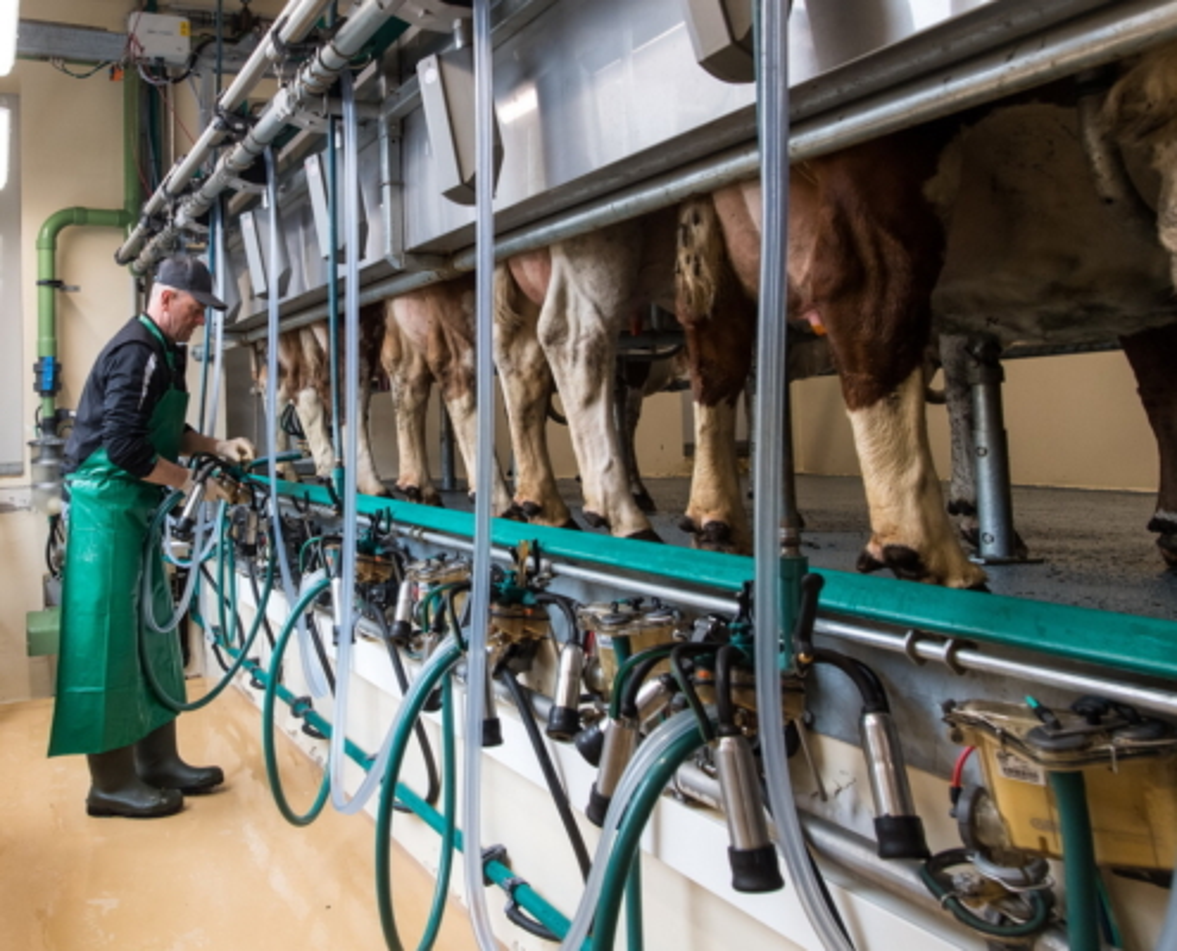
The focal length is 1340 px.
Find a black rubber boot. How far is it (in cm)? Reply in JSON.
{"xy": [127, 788], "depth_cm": 405.6}
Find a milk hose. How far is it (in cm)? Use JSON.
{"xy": [350, 462], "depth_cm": 281.1}
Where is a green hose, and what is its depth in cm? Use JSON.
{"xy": [269, 716], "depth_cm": 338.5}
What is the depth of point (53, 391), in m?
5.75
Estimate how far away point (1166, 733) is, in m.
1.84
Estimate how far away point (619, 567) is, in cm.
258.4
